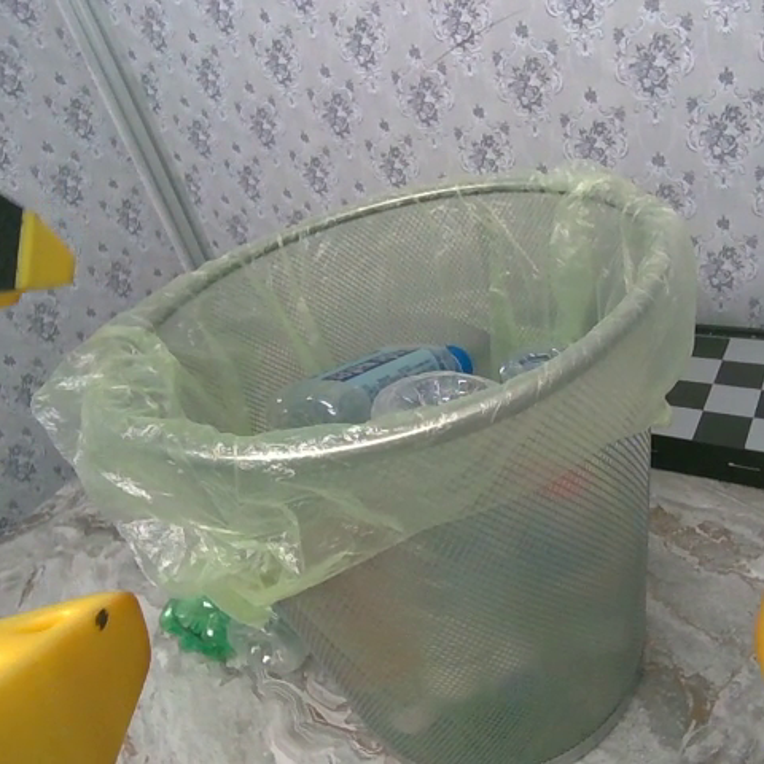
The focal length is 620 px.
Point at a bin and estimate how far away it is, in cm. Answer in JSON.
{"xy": [451, 553], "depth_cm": 23.2}
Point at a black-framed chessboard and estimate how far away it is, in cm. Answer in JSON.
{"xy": [755, 397], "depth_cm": 53.1}
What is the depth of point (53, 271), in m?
0.275
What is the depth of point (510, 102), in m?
0.611
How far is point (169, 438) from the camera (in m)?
0.209
